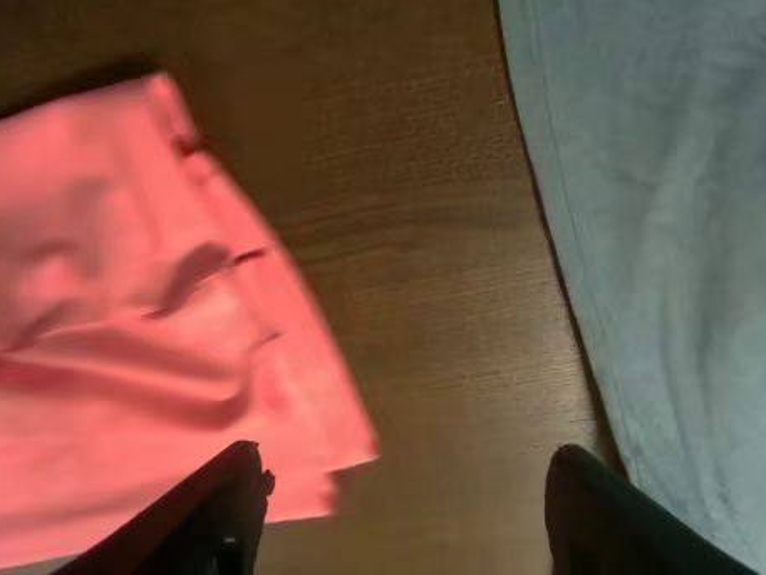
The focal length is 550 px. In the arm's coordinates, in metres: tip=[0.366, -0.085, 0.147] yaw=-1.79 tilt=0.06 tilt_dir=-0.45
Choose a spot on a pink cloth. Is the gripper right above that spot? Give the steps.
Pink cloth: pixel (101, 339)
Spot straight below the gripper: (401, 221)
Gap right in the image ≈ -0.143 m
Gap up in the image ≈ -0.057 m
Image right, in the arm's axes = (cos(yaw), sin(yaw)) = (cos(-1.79), sin(-1.79)) = (-0.217, -0.976)
Image up, in the arm's axes = (-sin(yaw), cos(yaw)) = (0.976, -0.217)
Move = gap right · image right + gap up · image up = -0.143 · (-0.217, -0.976) + (-0.057) · (0.976, -0.217) = (-0.025, 0.152) m
New position = tip + move = (0.366, -0.085) + (-0.025, 0.152) = (0.341, 0.067) m
Distance to move = √((-0.025)² + 0.152²) = 0.154 m
Lined up (within 0.02 m)? 0.154 ≥ 0.02, so no
